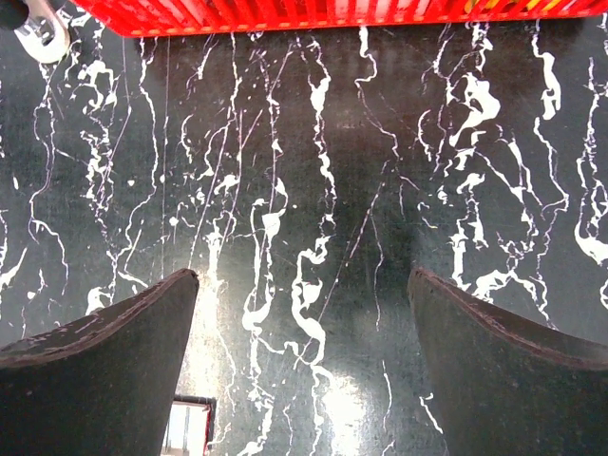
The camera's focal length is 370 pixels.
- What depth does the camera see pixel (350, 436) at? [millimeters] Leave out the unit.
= 283
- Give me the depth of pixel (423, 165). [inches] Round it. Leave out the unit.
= 11
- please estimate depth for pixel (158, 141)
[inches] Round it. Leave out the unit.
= 12
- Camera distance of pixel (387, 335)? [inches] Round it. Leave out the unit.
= 11
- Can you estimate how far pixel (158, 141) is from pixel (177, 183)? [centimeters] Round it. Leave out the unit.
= 4
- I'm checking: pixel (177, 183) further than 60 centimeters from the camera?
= no
